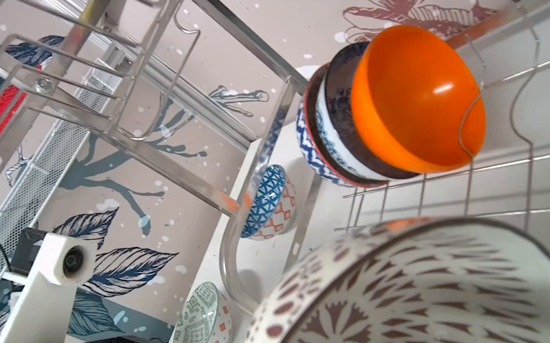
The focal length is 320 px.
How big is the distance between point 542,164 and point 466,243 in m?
0.221

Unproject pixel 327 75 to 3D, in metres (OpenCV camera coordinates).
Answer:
(0.041, -0.072, 0.281)

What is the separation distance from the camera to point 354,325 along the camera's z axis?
0.127m

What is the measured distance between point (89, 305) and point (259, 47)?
56.1 centimetres

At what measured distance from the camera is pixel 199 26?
0.610m

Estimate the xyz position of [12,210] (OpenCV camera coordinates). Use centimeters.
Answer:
(-45.9, 6.3, 49.5)

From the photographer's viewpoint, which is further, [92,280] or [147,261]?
[147,261]

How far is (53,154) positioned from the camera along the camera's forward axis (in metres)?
0.550

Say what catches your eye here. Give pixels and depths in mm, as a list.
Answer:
- grey-green bowl (202, 320): 479 mm

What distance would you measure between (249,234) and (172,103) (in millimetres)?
439

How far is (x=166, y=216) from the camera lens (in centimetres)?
69.6

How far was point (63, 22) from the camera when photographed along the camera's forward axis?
0.638 metres

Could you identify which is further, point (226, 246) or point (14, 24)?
point (14, 24)

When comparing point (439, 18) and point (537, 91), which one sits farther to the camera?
point (439, 18)

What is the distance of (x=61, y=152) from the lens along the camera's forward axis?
0.558 m

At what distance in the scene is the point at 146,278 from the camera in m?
0.647

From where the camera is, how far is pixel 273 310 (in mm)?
72

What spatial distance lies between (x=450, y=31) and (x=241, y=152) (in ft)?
1.654
